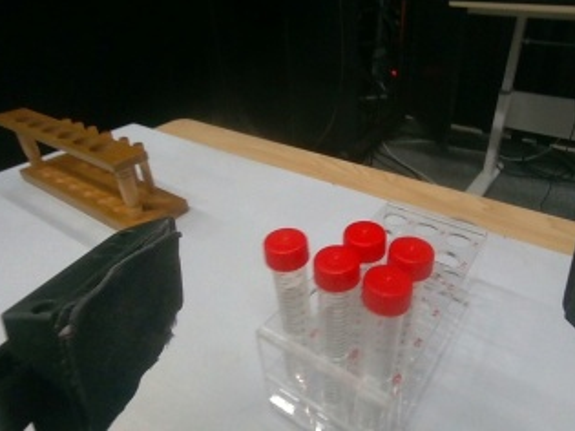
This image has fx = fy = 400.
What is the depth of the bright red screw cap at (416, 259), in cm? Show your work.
Actual size ≈ 2.1 cm
Opposite edges: (392, 242), (431, 269)
Size in the image = √((431 − 392)² + (269 − 242)²) = 47 px
Depth = focal length × actual size / size in the image = 400 × 2.1 / 47 = 17.9 cm
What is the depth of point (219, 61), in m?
1.59
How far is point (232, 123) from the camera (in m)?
1.74
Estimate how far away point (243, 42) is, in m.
1.53
